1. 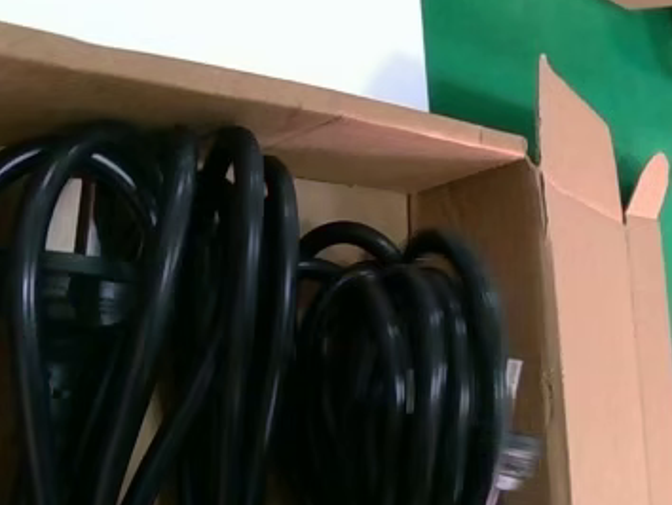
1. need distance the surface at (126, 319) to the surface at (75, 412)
0.025 m
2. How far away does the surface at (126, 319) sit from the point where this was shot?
0.159 m
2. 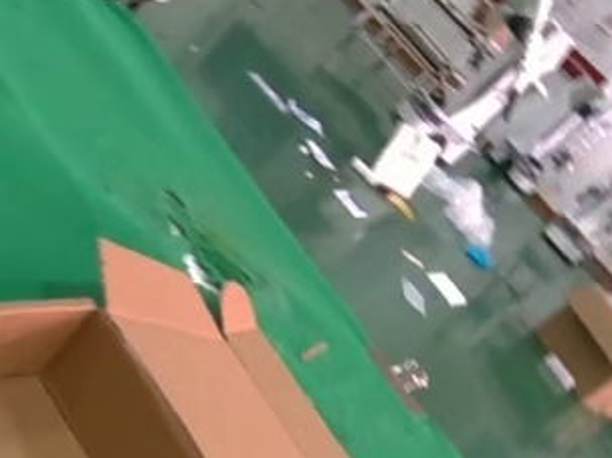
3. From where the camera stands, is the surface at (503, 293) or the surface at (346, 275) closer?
the surface at (346, 275)
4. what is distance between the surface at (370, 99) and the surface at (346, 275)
2.547 m
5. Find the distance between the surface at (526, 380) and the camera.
3.775 m
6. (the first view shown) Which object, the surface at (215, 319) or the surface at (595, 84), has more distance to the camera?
the surface at (595, 84)
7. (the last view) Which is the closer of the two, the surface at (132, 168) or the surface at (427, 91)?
the surface at (132, 168)
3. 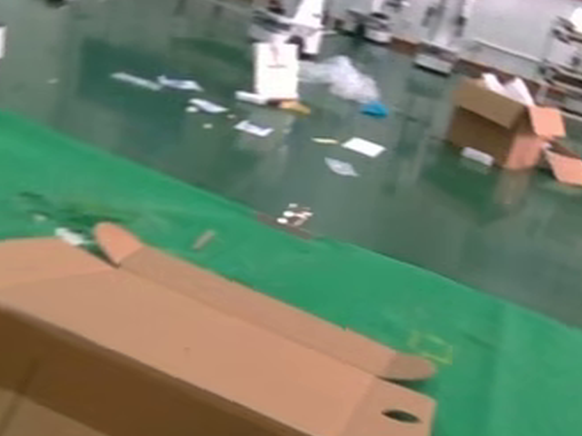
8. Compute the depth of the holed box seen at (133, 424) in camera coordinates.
0.398 m
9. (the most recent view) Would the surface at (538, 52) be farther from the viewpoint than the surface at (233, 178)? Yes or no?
yes
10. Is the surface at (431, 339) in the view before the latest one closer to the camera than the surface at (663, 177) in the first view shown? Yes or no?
no
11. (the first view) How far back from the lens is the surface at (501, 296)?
0.236 m
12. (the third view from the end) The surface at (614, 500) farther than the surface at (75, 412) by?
0.177 m
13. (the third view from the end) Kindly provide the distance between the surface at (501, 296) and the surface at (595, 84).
0.200 m
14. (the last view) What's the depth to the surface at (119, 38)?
4.538 m
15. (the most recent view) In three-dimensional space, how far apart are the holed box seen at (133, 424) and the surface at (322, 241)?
0.367 m
